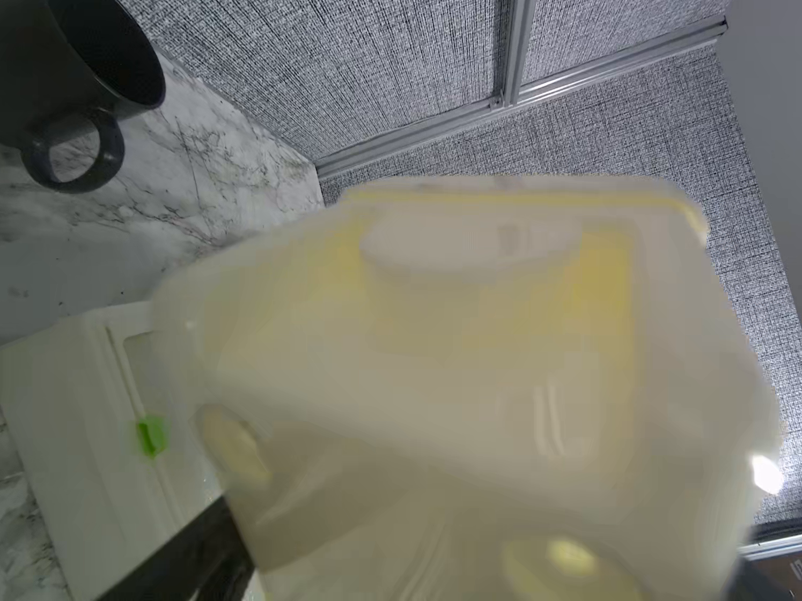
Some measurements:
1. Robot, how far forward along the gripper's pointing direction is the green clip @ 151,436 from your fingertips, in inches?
3.6 inches or so.
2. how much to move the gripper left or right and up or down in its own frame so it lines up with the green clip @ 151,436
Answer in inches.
Move the gripper 6.7 inches left and 3.3 inches down.
